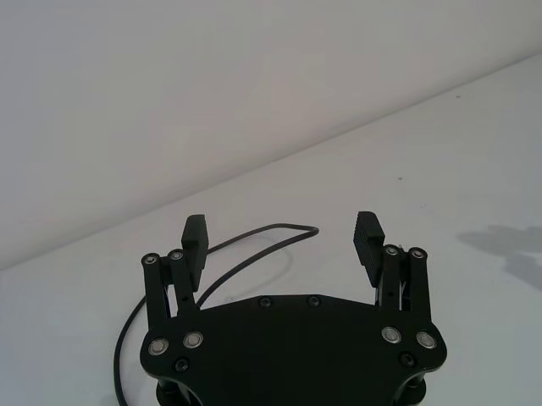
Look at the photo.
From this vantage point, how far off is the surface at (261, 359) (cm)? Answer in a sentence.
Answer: The range from the camera to the surface at (261, 359) is 10 centimetres.
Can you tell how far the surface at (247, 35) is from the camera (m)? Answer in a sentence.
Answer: The camera is separated from the surface at (247, 35) by 0.45 metres.
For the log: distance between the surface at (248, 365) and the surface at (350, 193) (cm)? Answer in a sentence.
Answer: The vector from the surface at (248, 365) to the surface at (350, 193) has a length of 39 centimetres.
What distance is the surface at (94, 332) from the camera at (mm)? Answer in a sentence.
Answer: Relative to the camera, the surface at (94, 332) sits at a depth of 362 millimetres.
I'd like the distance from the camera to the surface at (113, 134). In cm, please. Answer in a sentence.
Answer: Relative to the camera, the surface at (113, 134) sits at a depth of 45 centimetres.
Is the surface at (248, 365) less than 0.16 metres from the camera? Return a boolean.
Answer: true
